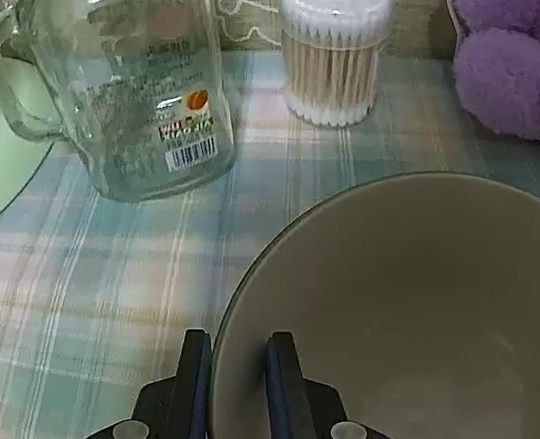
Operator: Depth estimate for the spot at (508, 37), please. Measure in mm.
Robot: 205 mm
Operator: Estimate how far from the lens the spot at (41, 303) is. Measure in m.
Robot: 0.190 m
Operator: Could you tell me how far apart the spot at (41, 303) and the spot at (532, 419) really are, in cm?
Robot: 20.6 cm
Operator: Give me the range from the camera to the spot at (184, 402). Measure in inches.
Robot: 3.3 in
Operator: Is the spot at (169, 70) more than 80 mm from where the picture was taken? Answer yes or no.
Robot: Yes
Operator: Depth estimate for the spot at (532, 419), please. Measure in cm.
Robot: 12.7 cm
